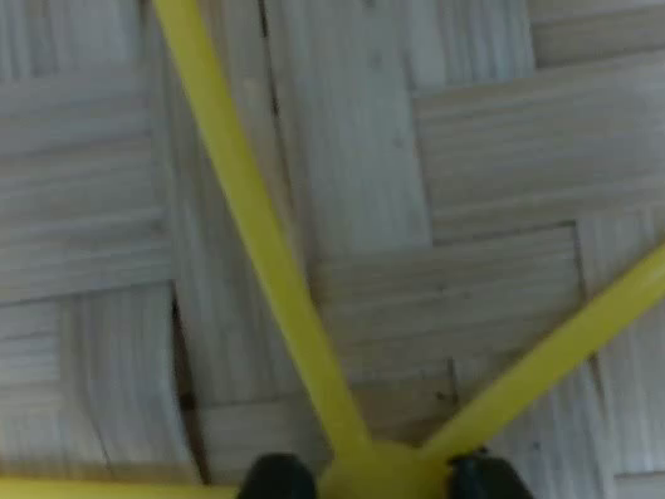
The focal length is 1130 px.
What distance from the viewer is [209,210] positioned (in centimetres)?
12.5

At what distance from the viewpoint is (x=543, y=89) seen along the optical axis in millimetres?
119

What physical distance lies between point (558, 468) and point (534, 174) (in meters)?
0.032

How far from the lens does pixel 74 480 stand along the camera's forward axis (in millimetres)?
131

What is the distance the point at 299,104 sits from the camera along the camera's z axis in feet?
0.405

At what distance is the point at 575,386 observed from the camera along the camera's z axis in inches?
4.78

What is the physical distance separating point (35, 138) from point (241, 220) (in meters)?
0.026

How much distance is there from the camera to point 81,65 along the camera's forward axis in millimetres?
126

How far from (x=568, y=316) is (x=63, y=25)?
2.49 inches

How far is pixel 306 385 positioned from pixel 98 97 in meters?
0.039

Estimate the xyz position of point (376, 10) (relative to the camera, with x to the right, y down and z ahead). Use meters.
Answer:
(0.005, -0.025, 0.121)

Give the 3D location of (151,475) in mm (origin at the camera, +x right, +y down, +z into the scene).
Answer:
(-20, 26, 129)

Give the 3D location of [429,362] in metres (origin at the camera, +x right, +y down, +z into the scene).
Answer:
(0.011, 0.012, 0.124)

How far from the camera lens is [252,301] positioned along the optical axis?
4.99 inches

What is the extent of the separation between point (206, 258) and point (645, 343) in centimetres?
4.9

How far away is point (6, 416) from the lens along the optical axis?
0.133m

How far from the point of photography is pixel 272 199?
125 mm
